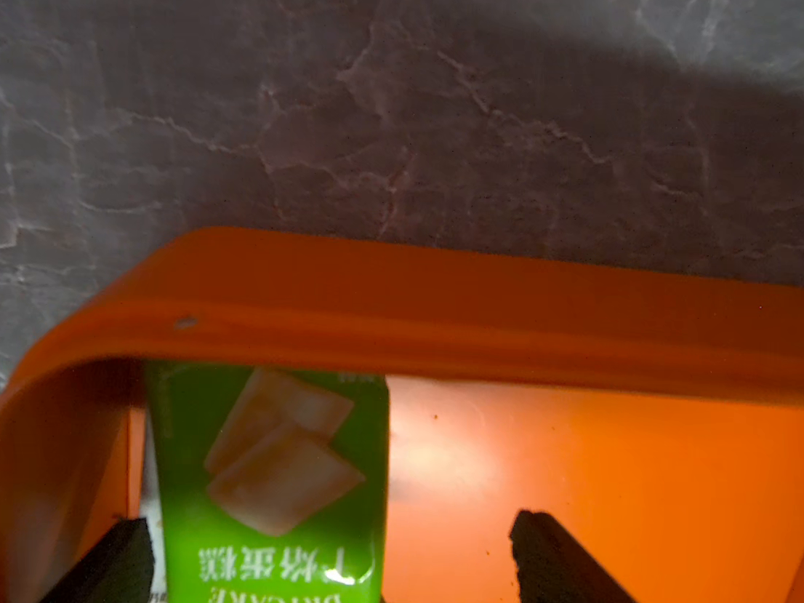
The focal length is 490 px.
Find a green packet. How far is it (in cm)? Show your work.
Location: (268, 440)
Opposite edges: (160, 507), (385, 505)
Apparent size = √((385 − 160)² + (507 − 505)²) = 225 px
True size ≈ 4.3 cm
Depth = focal length × true size / apparent size = 490 × 4.3 / 225 = 9.4 cm
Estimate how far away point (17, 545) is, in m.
0.067
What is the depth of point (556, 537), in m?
0.084
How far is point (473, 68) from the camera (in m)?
0.108
